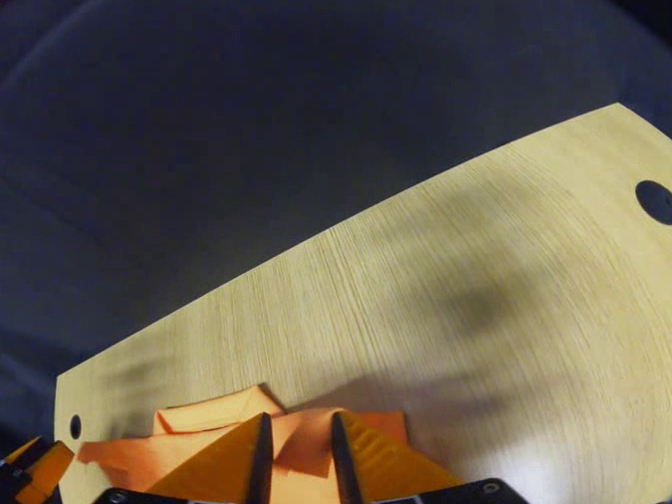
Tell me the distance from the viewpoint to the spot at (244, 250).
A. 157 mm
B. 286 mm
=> B
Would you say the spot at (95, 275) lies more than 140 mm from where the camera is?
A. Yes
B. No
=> A
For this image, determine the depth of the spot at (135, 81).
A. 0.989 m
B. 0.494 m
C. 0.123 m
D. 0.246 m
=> C
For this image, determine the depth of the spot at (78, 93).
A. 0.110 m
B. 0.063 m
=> A
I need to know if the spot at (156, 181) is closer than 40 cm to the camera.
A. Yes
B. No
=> A
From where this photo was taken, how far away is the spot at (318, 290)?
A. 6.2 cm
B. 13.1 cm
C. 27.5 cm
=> C
